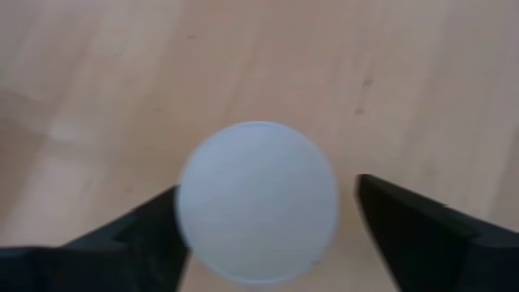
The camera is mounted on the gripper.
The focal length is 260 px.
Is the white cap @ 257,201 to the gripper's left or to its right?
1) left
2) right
1
